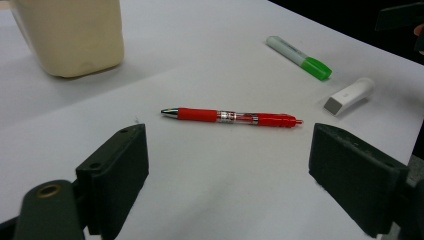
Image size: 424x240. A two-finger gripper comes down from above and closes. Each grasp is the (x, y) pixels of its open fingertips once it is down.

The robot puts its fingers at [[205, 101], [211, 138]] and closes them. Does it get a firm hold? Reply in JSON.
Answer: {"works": true}

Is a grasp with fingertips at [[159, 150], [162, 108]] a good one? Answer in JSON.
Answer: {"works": false, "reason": "off_balance"}

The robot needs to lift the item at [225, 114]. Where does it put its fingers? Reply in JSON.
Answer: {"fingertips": [[233, 109], [238, 131]]}

